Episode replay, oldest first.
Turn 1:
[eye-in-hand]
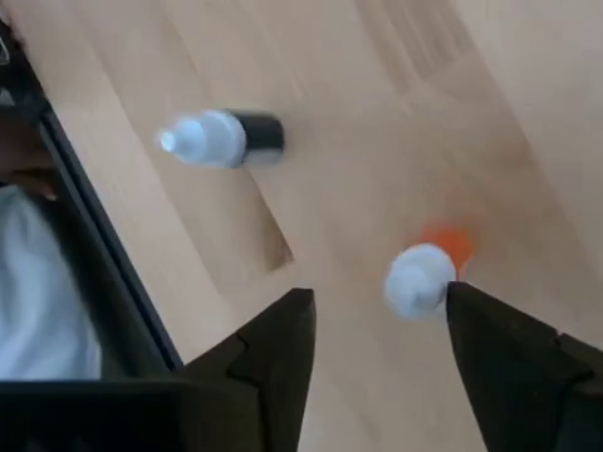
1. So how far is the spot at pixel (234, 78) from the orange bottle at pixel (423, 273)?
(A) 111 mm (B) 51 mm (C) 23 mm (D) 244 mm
A
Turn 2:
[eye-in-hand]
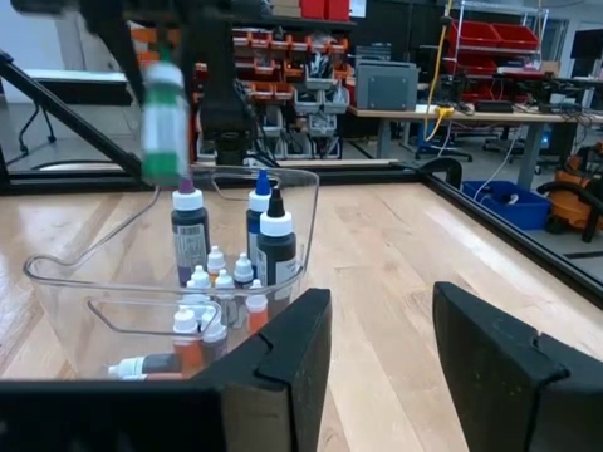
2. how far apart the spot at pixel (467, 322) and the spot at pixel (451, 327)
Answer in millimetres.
10 mm
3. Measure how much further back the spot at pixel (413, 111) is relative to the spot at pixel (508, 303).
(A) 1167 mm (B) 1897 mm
B
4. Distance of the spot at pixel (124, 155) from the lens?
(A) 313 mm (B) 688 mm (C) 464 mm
B
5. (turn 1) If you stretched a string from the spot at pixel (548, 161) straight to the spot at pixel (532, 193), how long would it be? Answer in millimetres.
11 mm
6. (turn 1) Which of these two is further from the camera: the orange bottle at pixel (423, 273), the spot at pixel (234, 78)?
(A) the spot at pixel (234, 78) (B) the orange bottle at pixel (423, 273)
A
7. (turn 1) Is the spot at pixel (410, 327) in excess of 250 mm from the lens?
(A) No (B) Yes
A
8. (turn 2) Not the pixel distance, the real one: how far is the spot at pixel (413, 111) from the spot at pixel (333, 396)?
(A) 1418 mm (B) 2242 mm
B
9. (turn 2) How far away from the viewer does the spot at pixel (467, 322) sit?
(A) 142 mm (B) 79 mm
B
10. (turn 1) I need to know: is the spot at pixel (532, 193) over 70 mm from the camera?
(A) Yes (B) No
A
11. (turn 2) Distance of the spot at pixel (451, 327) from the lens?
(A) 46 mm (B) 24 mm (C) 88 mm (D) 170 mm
C
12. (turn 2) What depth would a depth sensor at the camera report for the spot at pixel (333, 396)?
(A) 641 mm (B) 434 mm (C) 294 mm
C
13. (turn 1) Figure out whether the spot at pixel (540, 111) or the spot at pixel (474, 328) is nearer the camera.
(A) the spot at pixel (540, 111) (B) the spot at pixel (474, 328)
B
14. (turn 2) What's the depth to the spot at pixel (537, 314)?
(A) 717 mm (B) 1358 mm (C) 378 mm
C
